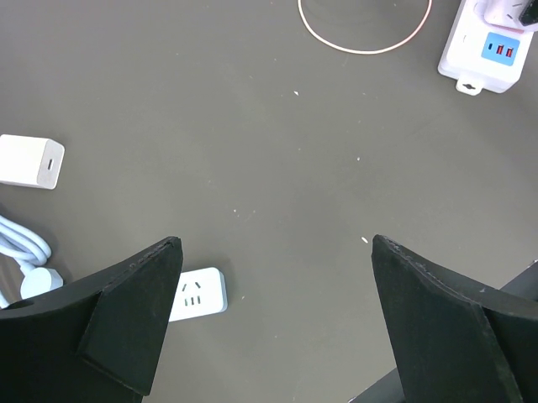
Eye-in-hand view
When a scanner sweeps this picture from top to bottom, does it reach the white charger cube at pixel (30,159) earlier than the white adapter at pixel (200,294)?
yes
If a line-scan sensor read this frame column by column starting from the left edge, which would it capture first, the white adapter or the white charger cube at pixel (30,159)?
the white charger cube
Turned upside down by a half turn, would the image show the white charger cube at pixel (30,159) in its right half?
yes
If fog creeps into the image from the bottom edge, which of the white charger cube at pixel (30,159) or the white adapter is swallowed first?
the white adapter
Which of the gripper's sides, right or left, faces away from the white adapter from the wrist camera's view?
right
